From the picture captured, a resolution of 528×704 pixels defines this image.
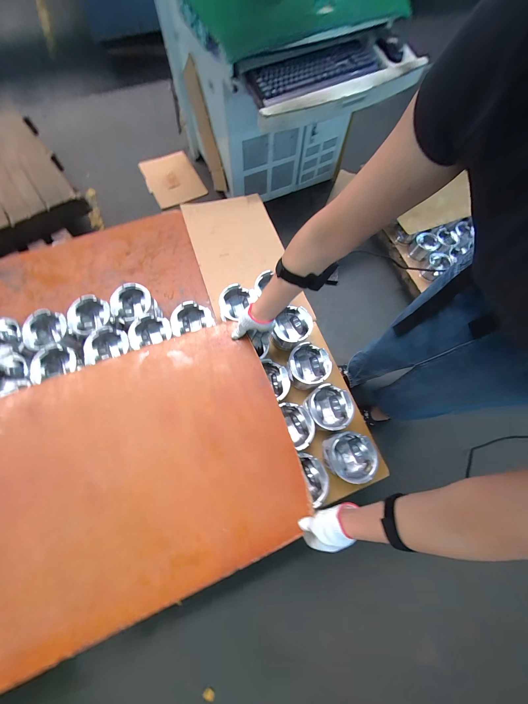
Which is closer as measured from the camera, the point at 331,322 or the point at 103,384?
the point at 103,384

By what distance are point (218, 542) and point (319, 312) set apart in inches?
44.21

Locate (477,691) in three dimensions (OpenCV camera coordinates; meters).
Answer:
(0.847, 1.346, 0.981)

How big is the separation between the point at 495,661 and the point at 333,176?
8.384 ft

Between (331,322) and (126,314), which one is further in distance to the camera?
(331,322)

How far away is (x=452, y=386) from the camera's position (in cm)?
58.1

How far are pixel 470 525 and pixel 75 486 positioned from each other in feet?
2.248

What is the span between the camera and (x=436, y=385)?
0.620 metres

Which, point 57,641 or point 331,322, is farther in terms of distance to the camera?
point 331,322

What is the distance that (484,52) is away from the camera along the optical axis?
0.166 meters

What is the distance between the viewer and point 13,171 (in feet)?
4.129

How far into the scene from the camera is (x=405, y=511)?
348 millimetres

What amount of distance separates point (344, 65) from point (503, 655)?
2.431m

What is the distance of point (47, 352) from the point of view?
2.069 feet

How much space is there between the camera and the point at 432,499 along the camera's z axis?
32.6cm

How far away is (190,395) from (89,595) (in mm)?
402

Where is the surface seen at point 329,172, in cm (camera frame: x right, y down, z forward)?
(41.3, -113.3, 156.3)

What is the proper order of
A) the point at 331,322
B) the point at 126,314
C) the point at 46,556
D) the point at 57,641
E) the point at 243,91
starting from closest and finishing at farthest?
the point at 57,641 → the point at 46,556 → the point at 126,314 → the point at 243,91 → the point at 331,322

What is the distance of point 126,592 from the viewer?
0.464m

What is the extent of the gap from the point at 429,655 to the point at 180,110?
305.9 centimetres

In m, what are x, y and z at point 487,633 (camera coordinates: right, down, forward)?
(0.987, 1.245, 1.095)

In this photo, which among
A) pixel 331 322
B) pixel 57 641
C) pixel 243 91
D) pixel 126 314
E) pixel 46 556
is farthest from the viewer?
pixel 331 322

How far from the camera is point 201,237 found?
878 millimetres
